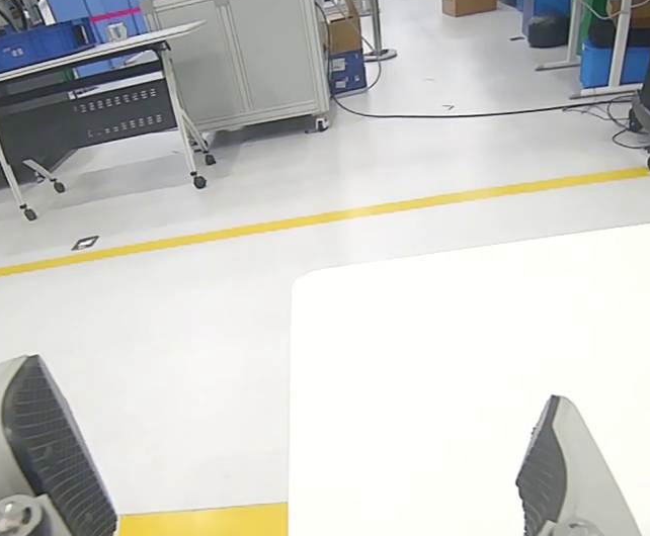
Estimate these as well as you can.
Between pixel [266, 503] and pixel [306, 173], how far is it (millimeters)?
2014 millimeters
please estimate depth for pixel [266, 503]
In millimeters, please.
1126 millimeters
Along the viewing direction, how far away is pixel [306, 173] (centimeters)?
281.8 centimeters
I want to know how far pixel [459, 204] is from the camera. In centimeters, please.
223.5 centimeters
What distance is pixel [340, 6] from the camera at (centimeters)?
414.5 centimeters
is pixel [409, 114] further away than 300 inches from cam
Nope
